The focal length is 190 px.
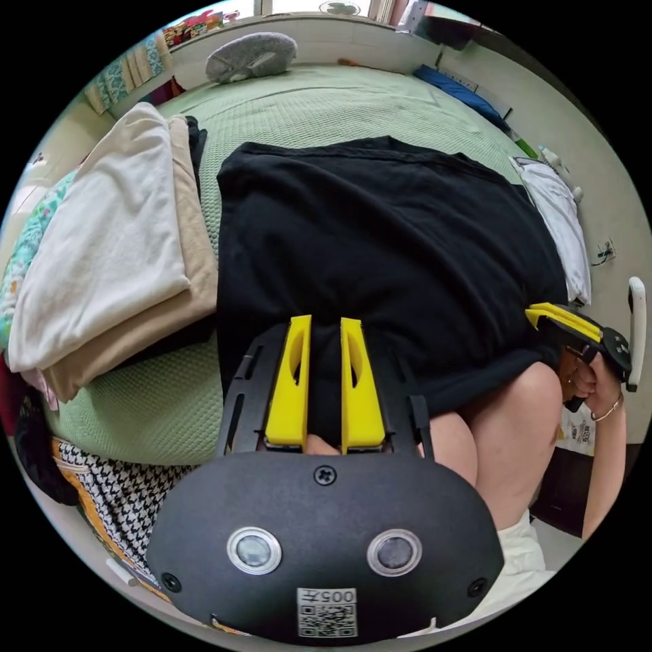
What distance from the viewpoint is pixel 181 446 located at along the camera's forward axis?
0.634 ft

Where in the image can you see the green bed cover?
[326, 102]

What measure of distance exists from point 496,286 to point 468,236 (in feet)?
0.266

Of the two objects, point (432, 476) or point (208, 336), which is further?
point (208, 336)

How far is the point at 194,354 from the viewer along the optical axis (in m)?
0.203

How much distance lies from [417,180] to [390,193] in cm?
5.6

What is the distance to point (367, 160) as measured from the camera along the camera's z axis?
222 mm

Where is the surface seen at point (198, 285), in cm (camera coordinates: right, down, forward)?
(-12.7, -4.4, 15.6)

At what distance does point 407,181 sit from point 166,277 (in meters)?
0.320

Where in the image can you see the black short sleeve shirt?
(380, 237)

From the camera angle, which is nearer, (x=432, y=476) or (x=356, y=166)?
(x=432, y=476)

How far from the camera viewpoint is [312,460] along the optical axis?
0.163 feet

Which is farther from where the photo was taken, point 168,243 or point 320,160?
point 320,160

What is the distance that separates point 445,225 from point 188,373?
39.0 centimetres

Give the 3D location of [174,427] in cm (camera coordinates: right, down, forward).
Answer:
(-21.3, 13.3, 18.8)

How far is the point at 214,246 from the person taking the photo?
20.5 cm

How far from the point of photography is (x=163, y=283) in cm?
13.3

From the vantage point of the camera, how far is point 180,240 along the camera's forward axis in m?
0.144

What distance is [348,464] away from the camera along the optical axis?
0.160 feet
